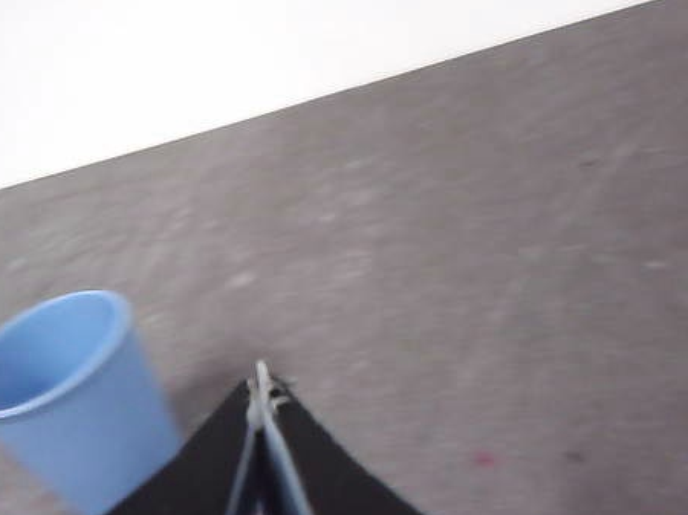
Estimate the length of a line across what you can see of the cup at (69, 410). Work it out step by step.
Actual size ≈ 7.1 cm
Edges: (24, 465), (135, 334)
Size in the image = √((135 - 24)² + (465 - 334)²) = 172 px
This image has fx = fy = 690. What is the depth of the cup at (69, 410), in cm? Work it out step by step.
Distance = focal length × actual size / size in the image = 690 × 7.1 / 172 = 28.5 cm
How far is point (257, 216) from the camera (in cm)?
57.4
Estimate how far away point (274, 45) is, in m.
0.72
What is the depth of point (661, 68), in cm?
53.0
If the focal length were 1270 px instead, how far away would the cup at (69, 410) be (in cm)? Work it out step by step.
Distance = focal length × actual size / size in the image = 1270 × 7.1 / 172 = 52.4 cm
